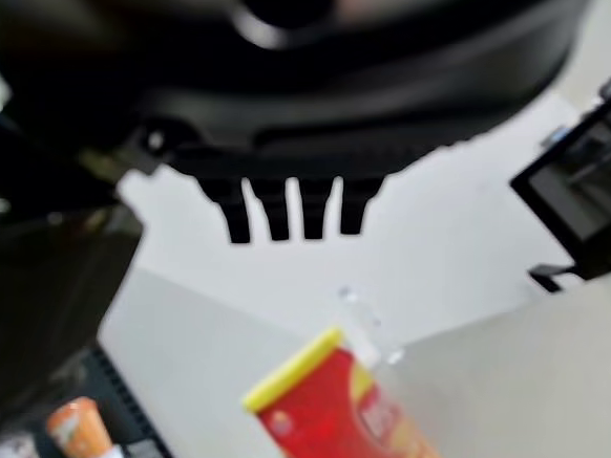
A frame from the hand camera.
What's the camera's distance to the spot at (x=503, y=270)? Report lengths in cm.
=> 101.2
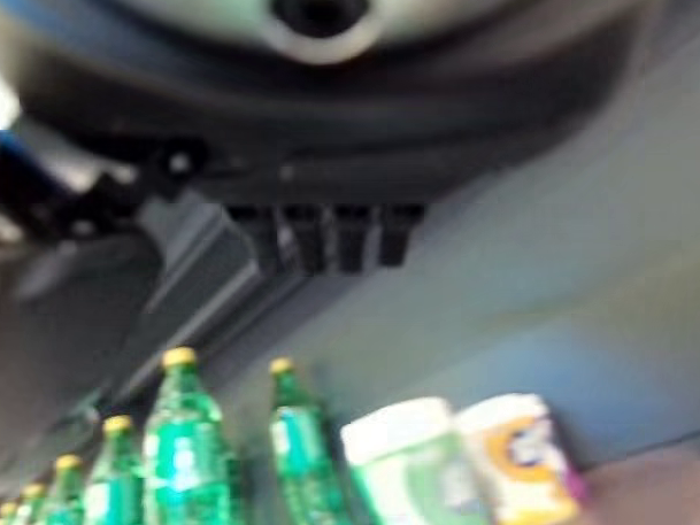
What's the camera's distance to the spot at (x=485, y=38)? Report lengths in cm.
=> 4.3
